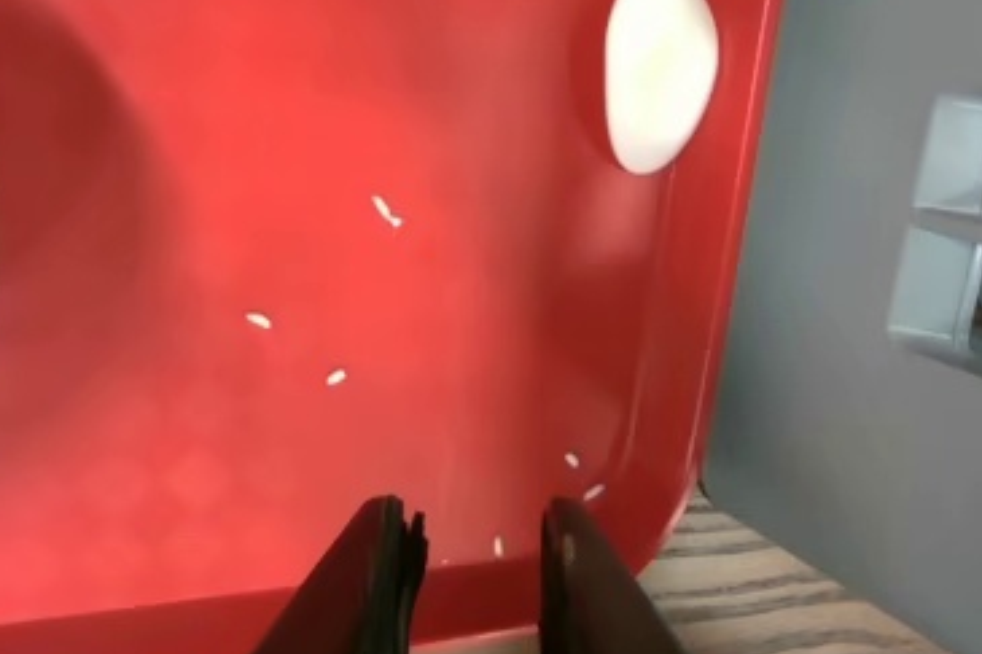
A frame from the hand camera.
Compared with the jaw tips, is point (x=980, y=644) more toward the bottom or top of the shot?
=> Bottom.
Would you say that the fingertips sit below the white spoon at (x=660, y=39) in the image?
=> Yep.
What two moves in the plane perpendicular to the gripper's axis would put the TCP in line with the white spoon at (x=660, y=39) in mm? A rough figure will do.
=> Right: 45 mm, then up: 21 mm.
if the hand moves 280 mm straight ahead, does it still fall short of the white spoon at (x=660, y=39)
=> Nope.
